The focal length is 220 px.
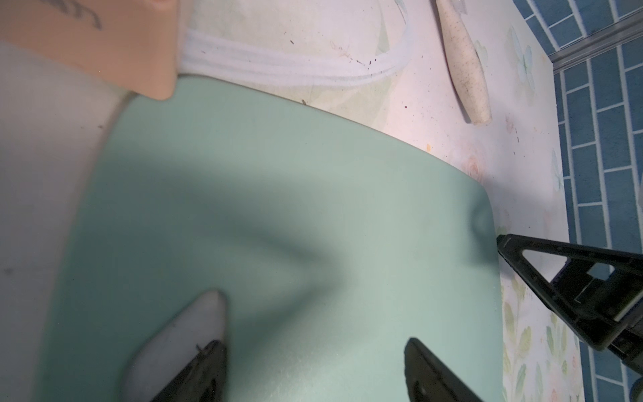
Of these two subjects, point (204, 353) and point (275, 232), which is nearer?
point (204, 353)

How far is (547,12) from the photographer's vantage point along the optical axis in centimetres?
41.7

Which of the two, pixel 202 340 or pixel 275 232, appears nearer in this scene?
pixel 202 340

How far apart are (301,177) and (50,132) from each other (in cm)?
9.3

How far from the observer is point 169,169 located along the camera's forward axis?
9.0 cm

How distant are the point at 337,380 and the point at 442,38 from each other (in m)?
0.293

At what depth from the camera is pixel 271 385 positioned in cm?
10.1

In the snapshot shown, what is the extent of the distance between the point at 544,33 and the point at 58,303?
755 mm

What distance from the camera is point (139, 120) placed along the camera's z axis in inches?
3.39

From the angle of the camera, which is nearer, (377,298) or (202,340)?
(202,340)

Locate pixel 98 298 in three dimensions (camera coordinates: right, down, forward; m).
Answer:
(-0.074, 0.028, 0.076)

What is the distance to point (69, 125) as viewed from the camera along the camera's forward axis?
0.251 feet

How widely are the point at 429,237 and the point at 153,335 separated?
183 millimetres

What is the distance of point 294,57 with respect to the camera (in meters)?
0.127

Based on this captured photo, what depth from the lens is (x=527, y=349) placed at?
30.0 centimetres

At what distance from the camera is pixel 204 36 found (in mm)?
102

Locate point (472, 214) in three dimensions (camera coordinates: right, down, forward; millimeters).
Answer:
(159, 5, 230)

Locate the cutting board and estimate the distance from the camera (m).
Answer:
[312,174], 0.127 m
